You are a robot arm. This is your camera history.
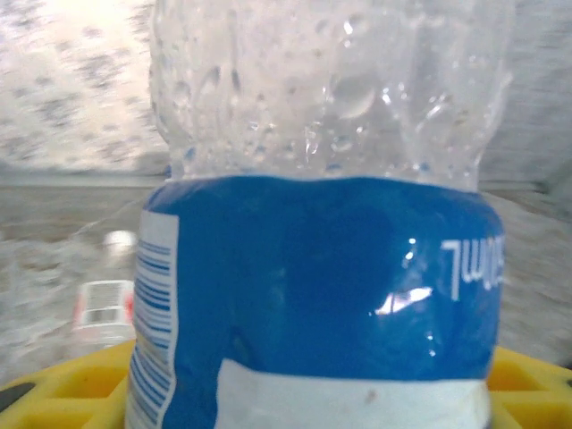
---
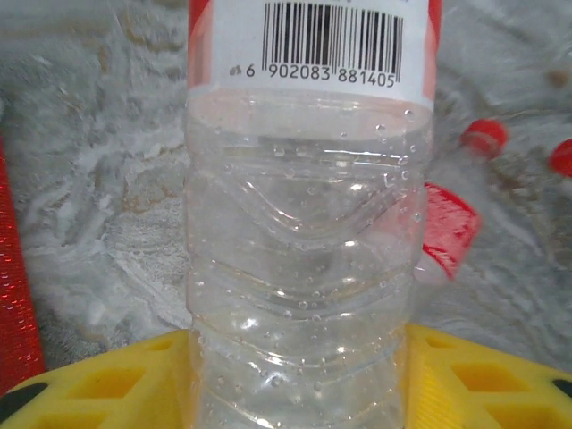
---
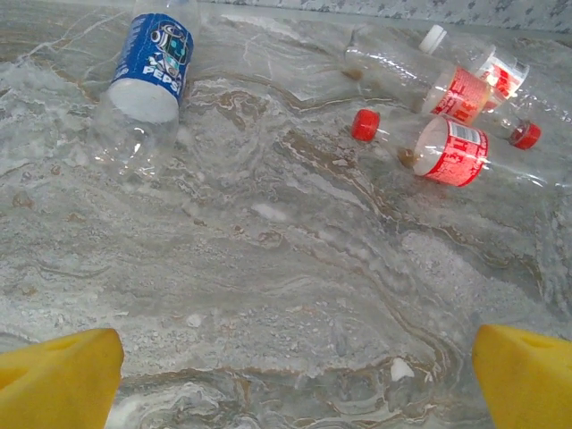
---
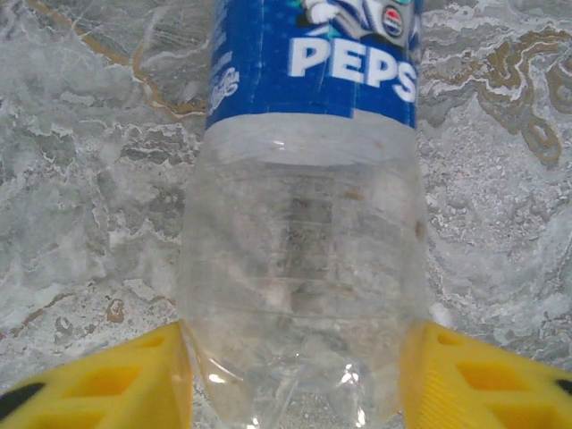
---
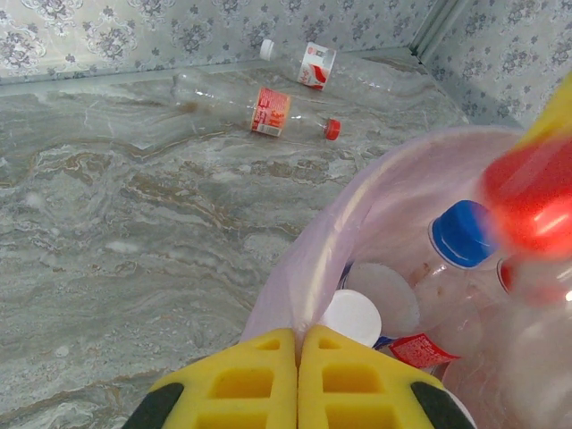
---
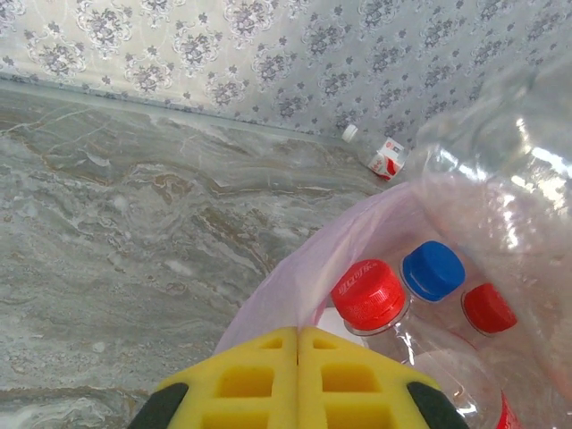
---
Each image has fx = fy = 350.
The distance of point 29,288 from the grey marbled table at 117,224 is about four inches.
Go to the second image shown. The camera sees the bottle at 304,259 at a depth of three inches.
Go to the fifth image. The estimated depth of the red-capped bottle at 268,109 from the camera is nineteen inches.
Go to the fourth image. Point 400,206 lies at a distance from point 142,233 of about four inches.
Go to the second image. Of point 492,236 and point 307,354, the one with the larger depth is point 492,236.
